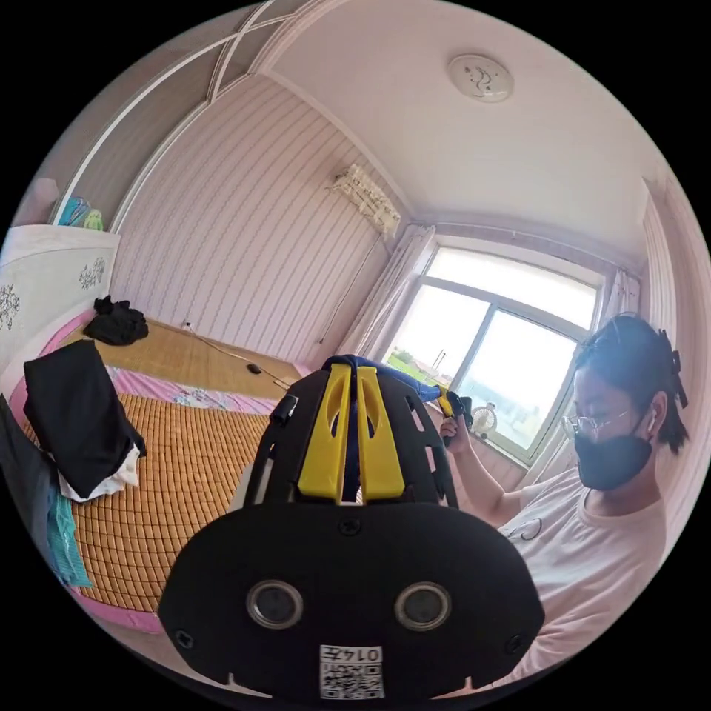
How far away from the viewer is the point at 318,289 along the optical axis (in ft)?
6.843

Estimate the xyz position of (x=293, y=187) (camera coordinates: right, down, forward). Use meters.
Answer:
(-0.562, -1.488, 1.346)

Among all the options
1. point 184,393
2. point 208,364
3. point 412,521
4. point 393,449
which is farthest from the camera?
point 208,364

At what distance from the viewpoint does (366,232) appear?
6.652ft

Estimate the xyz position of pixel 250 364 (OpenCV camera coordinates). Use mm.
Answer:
(-962, 21, 1697)

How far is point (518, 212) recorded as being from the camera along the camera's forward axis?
1.355 metres

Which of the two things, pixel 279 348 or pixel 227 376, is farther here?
pixel 279 348

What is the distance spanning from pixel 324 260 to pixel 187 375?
5.231 ft

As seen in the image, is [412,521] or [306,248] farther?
[306,248]

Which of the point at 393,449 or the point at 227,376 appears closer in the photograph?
the point at 393,449

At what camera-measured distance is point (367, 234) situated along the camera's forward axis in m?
2.048

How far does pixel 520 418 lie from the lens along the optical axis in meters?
1.637

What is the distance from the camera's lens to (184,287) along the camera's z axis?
1.250 m

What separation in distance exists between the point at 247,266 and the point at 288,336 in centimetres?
85.6

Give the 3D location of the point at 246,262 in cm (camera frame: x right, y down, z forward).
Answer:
(-95.2, -84.2, 149.6)

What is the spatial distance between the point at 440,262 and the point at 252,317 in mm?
2409

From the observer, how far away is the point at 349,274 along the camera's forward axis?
221.4cm

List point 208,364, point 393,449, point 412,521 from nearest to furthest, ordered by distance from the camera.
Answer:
1. point 412,521
2. point 393,449
3. point 208,364

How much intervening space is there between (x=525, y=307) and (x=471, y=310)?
64.1 centimetres

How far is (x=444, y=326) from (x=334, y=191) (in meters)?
1.911

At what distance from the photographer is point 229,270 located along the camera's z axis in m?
1.434

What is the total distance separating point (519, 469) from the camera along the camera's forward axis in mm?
1417

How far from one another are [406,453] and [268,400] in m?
1.520
